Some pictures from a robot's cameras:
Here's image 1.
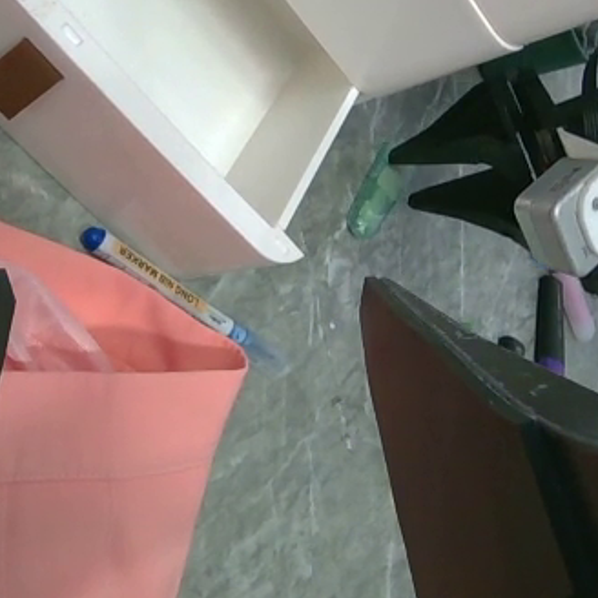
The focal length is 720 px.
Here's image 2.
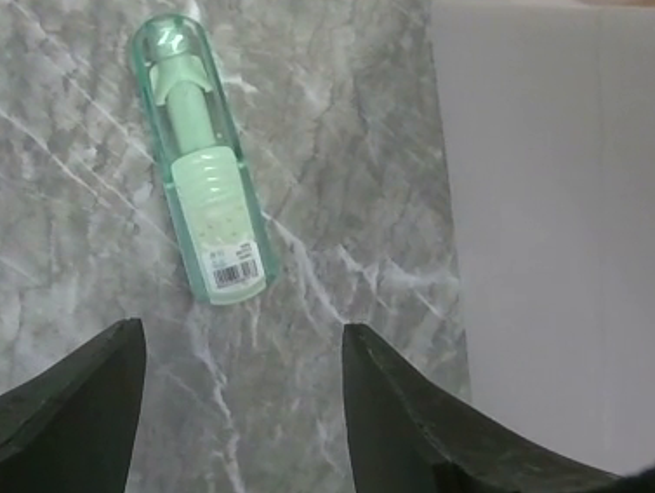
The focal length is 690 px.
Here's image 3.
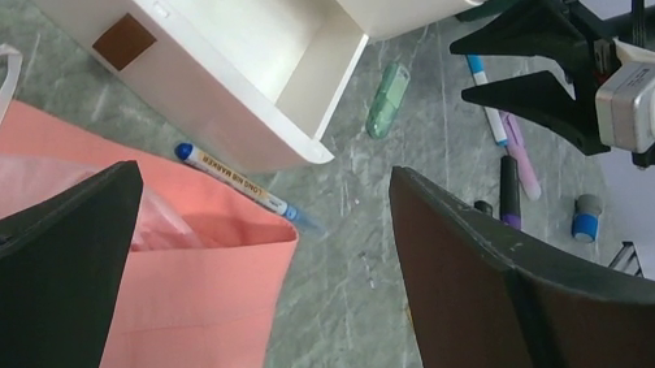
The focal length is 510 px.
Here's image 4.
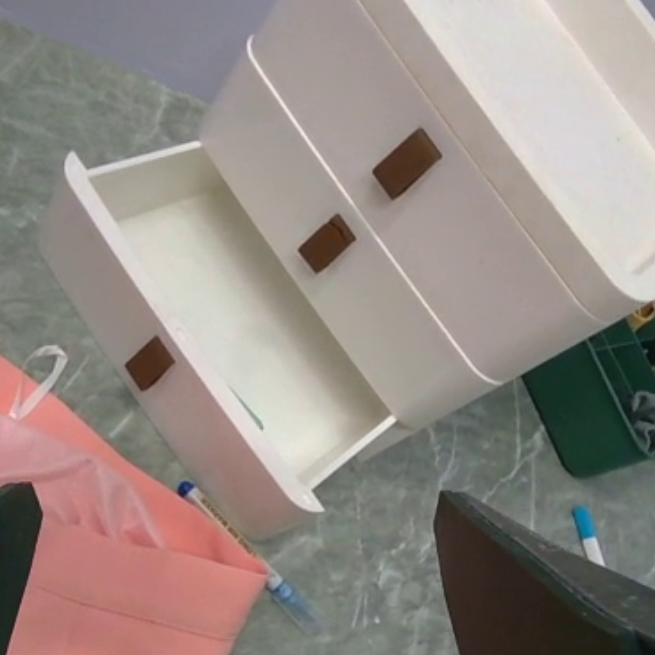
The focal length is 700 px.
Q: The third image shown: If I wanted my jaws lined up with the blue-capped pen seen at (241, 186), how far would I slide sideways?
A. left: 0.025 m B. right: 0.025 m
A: A. left: 0.025 m
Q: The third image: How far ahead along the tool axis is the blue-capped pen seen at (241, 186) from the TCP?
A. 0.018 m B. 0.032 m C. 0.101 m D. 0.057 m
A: C. 0.101 m
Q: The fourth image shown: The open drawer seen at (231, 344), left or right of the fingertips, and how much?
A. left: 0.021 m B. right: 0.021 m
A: A. left: 0.021 m
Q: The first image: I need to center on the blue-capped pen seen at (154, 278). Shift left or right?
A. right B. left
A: B. left
